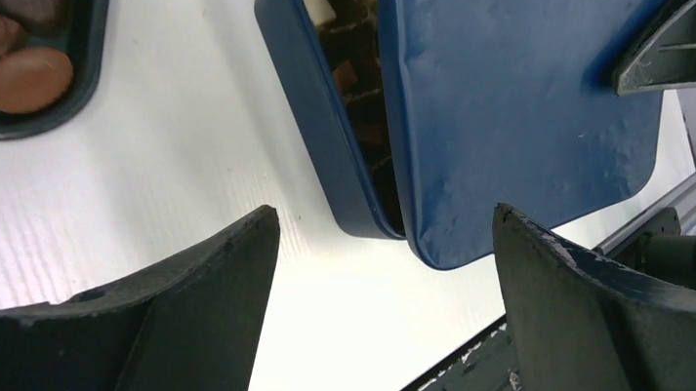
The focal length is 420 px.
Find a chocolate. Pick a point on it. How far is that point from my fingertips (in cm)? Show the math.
Where the fingertips would meet: pixel (384, 213), depth ≈ 14.9 cm
Chocolate: pixel (25, 81), depth ≈ 19.0 cm
Forward = object depth − fingertip depth = 19.0 − 14.9 = 4.1 cm
Right of the fingertips ≈ -16.4 cm
Down from the fingertips ≈ -5.5 cm
Total distance = √(forward² + right² + down²) = √(4.1² + (-16.4)² + (-5.5)²) = 17.8 cm
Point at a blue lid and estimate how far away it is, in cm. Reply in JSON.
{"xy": [516, 3], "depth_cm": 20.3}
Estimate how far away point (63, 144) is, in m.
0.209
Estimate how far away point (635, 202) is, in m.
0.516
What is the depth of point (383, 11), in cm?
18.2
